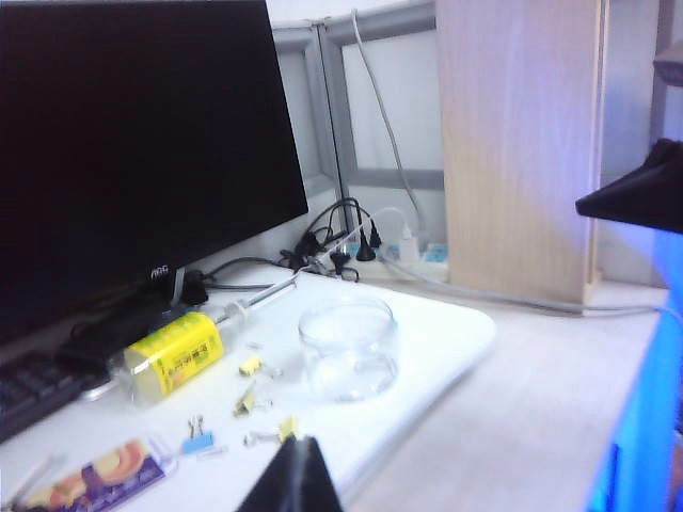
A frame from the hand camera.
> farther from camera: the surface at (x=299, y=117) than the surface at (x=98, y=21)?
yes
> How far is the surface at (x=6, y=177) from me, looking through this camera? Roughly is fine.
48 cm
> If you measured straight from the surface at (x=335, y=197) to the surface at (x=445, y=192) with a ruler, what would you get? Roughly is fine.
34 cm
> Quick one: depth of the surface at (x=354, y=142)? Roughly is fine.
98 cm
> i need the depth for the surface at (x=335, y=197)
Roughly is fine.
102 cm
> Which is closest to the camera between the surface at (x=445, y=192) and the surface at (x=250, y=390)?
the surface at (x=250, y=390)
